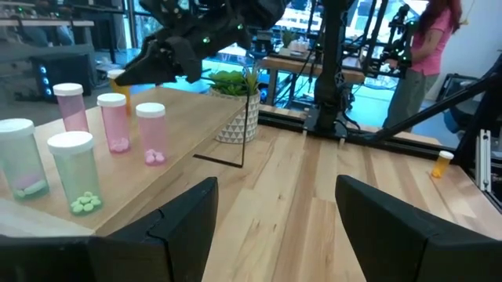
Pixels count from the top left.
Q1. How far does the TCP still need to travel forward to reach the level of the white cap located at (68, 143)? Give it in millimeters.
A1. The white cap located at (68, 143): 66 mm.

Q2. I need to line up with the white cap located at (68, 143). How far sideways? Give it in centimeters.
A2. That's 13.8 cm to the left.

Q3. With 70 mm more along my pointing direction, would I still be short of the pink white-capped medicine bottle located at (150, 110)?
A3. Yep

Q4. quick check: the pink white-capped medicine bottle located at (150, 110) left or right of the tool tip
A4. My answer: left.

